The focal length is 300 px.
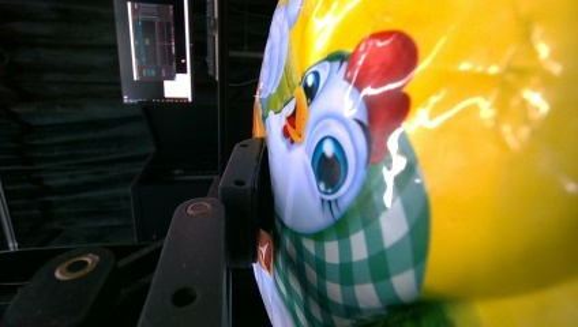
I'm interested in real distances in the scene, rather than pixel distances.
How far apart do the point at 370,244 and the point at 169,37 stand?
172.9cm

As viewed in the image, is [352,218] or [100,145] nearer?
[352,218]

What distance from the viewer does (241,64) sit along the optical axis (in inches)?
74.18

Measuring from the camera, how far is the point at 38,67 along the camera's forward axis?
1823 mm

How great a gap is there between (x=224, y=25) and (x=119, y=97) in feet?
4.025

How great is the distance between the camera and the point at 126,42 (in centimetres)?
150.6

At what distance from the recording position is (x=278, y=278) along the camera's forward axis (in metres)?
0.095

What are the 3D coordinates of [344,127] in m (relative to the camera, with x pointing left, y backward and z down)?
(-0.012, -0.063, -0.008)

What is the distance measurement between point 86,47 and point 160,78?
0.701 m

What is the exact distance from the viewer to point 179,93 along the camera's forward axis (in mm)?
1587

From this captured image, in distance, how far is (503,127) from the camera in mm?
44

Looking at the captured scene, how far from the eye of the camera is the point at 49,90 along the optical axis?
1.873m

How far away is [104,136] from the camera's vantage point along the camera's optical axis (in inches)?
79.65

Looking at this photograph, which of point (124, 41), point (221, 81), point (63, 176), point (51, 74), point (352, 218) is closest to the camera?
point (352, 218)

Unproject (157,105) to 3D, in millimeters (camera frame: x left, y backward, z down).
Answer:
(706, -1588, -314)

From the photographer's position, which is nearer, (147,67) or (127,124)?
(147,67)

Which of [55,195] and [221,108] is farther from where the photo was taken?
[55,195]

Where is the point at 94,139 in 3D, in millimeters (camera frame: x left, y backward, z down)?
(1331, -2018, -166)

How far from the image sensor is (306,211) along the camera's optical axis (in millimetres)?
77

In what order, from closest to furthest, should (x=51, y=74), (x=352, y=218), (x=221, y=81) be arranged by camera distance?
(x=352, y=218) → (x=221, y=81) → (x=51, y=74)

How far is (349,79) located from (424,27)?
0.016m

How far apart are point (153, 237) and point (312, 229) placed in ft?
5.918

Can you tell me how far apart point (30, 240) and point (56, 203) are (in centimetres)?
35.5
